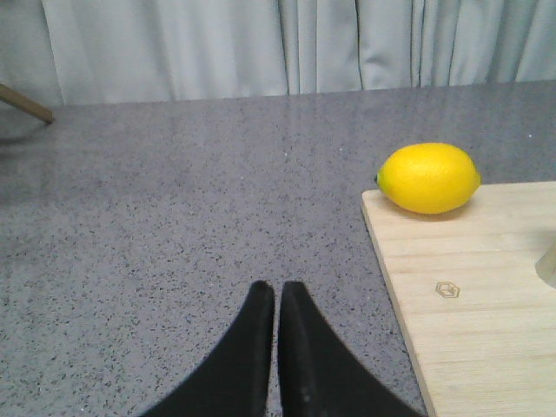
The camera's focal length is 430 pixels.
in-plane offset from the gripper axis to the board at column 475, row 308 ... right 15cm, down 12cm
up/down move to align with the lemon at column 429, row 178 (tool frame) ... down 5cm
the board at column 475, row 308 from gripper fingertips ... 25cm
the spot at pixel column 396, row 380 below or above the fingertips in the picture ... below
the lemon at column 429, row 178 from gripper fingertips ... 29cm
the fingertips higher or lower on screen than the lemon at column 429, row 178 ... lower
